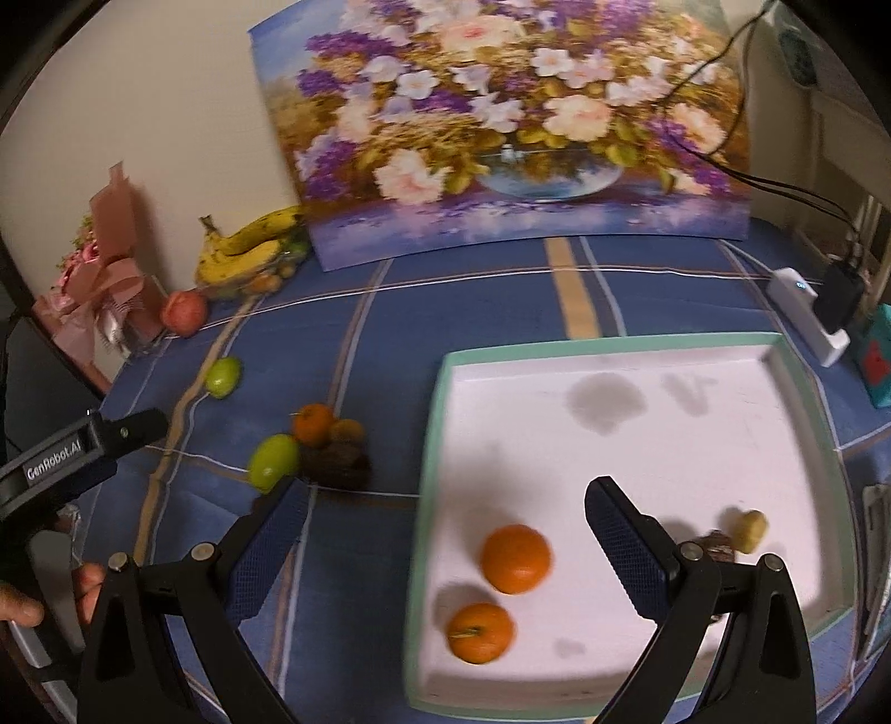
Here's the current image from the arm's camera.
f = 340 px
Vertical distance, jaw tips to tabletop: 3.3 in
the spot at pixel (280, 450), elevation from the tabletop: 1.0 in
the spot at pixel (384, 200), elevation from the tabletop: 2.8 in
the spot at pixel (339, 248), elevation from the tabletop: 0.9 in
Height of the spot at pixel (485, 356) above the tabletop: 0.9 in
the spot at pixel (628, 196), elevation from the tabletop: 1.8 in
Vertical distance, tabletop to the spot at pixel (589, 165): 3.2 in
